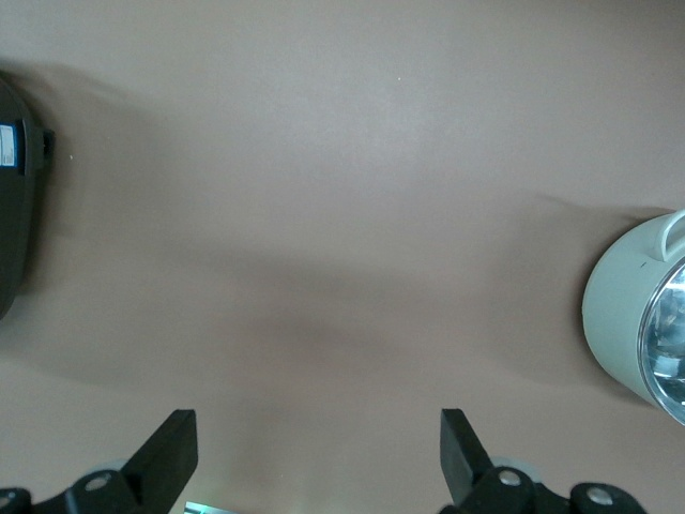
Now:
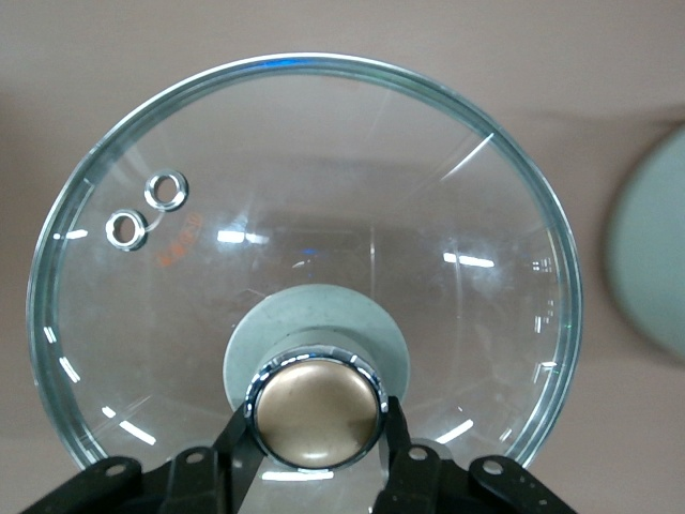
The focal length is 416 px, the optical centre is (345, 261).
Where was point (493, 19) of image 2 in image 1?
[523, 131]
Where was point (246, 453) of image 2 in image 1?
on the gripper
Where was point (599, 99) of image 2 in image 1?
[586, 197]
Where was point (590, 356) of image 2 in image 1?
[557, 382]
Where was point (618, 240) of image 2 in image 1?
[588, 297]
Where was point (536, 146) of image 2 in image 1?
[540, 221]
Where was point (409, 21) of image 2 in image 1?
[466, 122]
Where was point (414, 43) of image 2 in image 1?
[467, 136]
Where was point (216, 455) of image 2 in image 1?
on the gripper
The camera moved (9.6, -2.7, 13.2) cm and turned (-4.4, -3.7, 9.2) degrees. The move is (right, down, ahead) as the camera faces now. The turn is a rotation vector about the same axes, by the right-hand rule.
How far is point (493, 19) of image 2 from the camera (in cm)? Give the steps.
In image 1: (523, 131)
Lens distortion: small
Without the rotation = (523, 131) rotated by (4.4, 3.7, -9.2) degrees = (534, 60)
Disparity in x = 534 − 493 = 41 px
Pixels from centre = 534 − 345 = 189 px
Depth = (focal length × move right − pixels from centre × move ahead) / disparity = (416 × 9.6 − 189 × 13.2) / 41 = (3993.6 − 2494.8) / 41 = 1498.8 / 41 = 36.6 cm
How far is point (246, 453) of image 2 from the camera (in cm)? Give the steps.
In image 1: it moves with the camera, so can't triangulate
Depth by eye ≈ 13.5 cm
